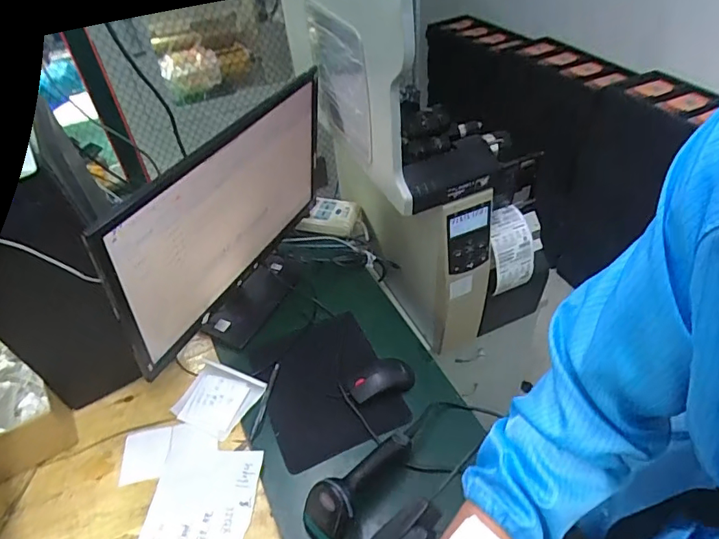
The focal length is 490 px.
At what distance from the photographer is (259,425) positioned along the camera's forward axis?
0.767 m

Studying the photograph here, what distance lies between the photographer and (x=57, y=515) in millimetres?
689

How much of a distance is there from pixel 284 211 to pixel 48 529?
2.070 feet

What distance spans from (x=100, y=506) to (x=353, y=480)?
0.366 metres

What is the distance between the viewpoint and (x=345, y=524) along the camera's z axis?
623 mm

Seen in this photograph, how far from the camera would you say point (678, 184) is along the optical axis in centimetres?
29.2

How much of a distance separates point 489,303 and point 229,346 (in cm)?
50.1

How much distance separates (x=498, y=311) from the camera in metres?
1.001

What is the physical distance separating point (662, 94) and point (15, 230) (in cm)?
164.3

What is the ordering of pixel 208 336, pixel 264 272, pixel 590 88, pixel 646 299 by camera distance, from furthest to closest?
pixel 590 88 > pixel 264 272 > pixel 208 336 > pixel 646 299

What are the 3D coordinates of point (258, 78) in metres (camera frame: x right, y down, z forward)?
(-0.274, -0.517, 1.339)

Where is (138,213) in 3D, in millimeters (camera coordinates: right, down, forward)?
(-269, -68, 602)

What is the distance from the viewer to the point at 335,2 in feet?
2.610

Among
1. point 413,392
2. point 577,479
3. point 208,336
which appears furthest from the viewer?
point 208,336

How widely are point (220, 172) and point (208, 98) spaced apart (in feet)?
2.143

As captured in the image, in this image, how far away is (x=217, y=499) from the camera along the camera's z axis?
26.85 inches

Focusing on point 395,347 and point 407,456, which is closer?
point 407,456

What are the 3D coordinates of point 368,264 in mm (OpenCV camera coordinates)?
(19, -9, 1036)

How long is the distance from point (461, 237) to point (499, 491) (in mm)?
468

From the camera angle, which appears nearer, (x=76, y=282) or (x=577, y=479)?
(x=577, y=479)

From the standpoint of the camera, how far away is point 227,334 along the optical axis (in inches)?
35.84

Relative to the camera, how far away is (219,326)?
3.000 ft

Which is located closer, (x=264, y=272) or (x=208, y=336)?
(x=208, y=336)
